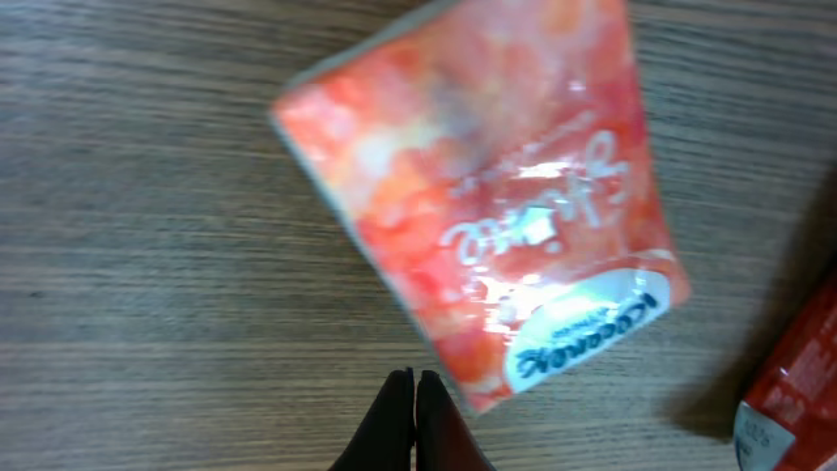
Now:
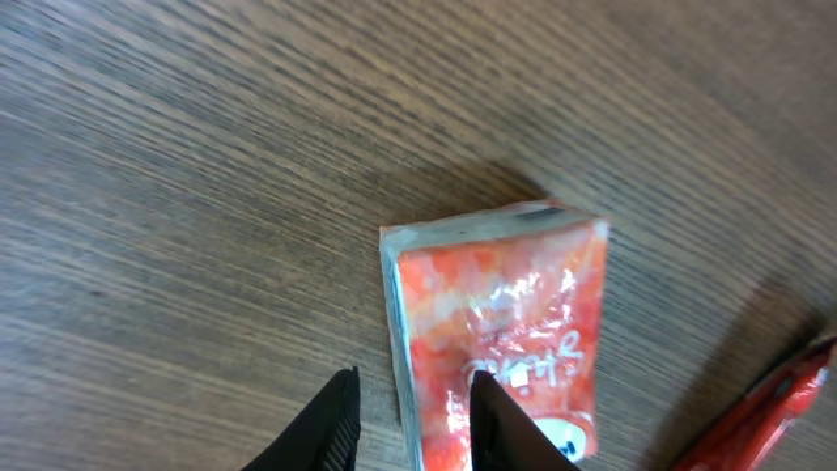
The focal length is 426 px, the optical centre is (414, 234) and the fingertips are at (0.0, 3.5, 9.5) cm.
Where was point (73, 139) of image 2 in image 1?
out of view
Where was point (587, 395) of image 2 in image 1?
[655, 225]
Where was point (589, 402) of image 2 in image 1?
[660, 233]
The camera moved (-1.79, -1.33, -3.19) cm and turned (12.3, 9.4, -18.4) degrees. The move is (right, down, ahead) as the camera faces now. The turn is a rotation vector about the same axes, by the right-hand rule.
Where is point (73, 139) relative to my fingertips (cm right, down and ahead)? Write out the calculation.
In image 1: out of view, so can't triangulate
Estimated depth ≈ 9.5 cm
Right of the camera = (x - centre x) · depth / focal length = (73 - 414) · 9.5 / 426 = -7.6 cm
Down from the camera = (y - centre y) · depth / focal length = (139 - 234) · 9.5 / 426 = -2.1 cm
From the fingertips = (right, down, depth) - fingertips = (-7.6, -2.1, 9.5) - (0.0, 3.5, 9.5) = (-7.6, -5.6, 0.0) cm
Between the fingers? no
